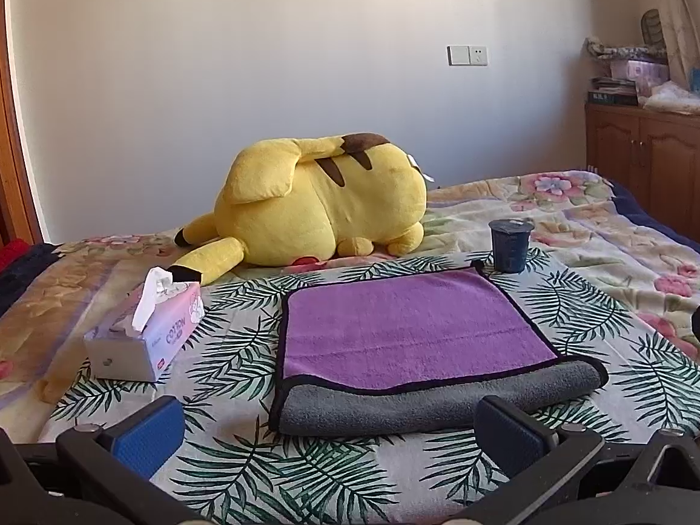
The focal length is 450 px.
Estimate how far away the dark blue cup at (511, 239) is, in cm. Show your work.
True size ≈ 7.8 cm
Edges: (511, 218), (511, 274)
Size in the image = 274 − 218 = 56 px
Depth = focal length × true size ÷ size in the image = 450 × 7.8 ÷ 56 = 62.7 cm
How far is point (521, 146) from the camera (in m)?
1.682
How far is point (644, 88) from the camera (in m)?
1.284
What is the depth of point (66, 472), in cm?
8.2
